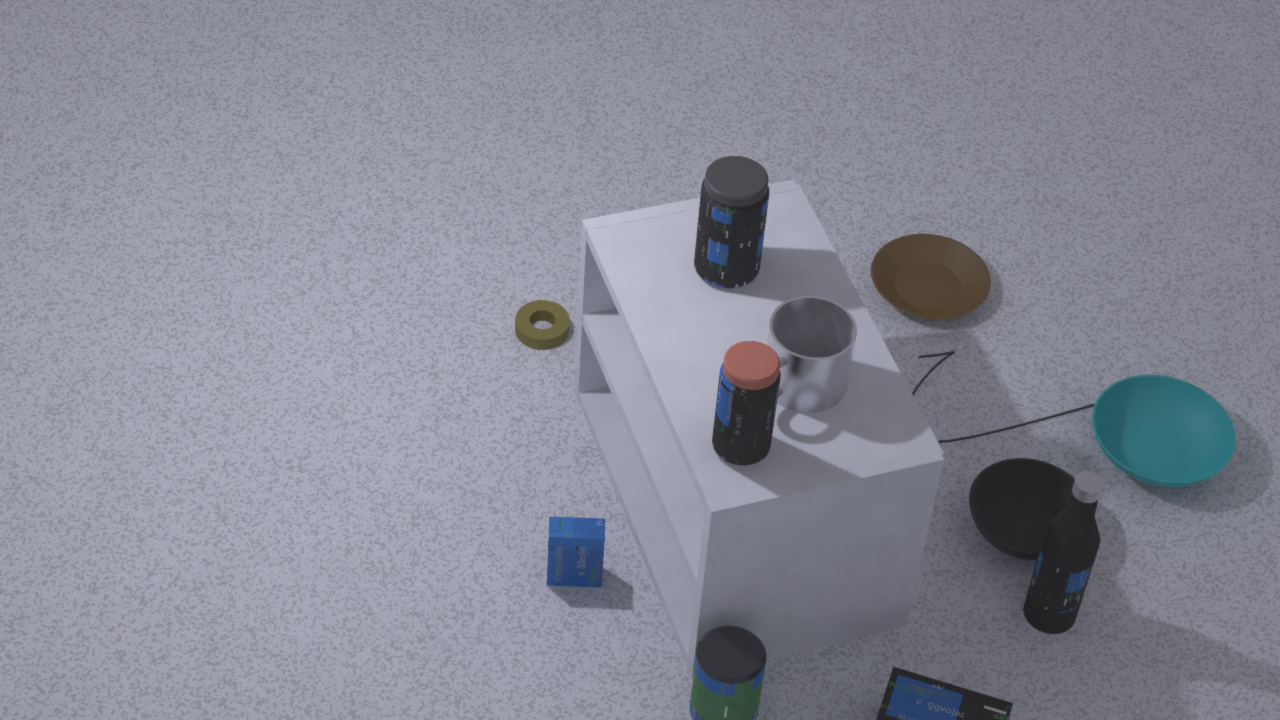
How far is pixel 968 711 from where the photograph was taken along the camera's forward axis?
2454 mm

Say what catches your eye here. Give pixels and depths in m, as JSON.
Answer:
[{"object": "can", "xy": [727, 675], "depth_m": 2.414}, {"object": "plate", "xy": [930, 276], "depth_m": 2.977}]

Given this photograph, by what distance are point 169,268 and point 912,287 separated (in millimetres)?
938

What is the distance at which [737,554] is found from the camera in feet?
7.866

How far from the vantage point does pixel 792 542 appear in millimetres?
2414

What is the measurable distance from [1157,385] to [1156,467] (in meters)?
0.111

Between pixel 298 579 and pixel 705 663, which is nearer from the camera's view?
pixel 705 663

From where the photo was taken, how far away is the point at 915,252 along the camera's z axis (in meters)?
2.996

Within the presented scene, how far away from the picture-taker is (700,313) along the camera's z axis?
2.516 meters

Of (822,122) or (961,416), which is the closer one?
(961,416)

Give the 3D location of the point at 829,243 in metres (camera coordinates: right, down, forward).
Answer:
(0.211, -0.130, 2.600)

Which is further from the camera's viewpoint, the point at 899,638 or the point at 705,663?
the point at 899,638

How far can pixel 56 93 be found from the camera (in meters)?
3.132

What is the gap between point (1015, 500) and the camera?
2728 millimetres

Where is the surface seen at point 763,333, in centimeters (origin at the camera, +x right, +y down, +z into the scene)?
(13.3, -2.8, 250.1)

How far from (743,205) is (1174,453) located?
692 millimetres

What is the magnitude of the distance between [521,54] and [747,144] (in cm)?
35.2

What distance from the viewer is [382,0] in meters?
3.301
